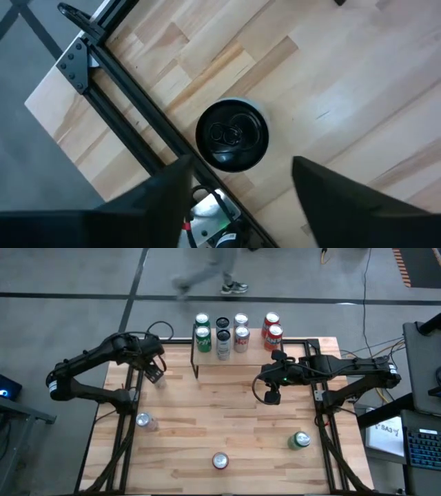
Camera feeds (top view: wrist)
How far away along the pointing direction is the dark lid seen at (232, 135) from the gripper fingertips? -> 5.5 cm.
In which direction and by how much should the end effector translate sideways to align with the dark lid seen at (232, 135)? -> Roughly 0.3 cm left for the dark lid seen at (232, 135).
What is the fingertip distance to the black frame rail seen at (143, 105)? -> Around 25.5 cm to the black frame rail seen at (143, 105).
